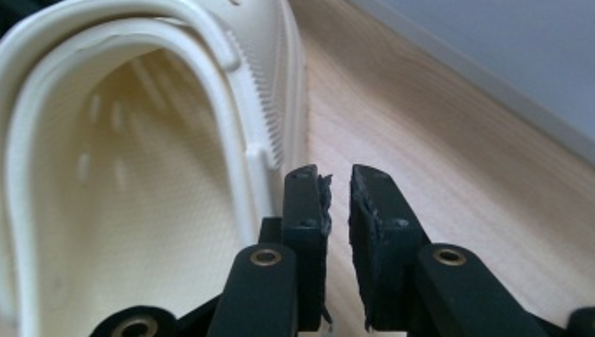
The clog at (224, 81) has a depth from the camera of 11.7 cm.
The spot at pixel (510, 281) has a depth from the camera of 14.1 cm.
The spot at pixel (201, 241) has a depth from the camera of 17.6 cm.
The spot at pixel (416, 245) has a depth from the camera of 7.6 cm.
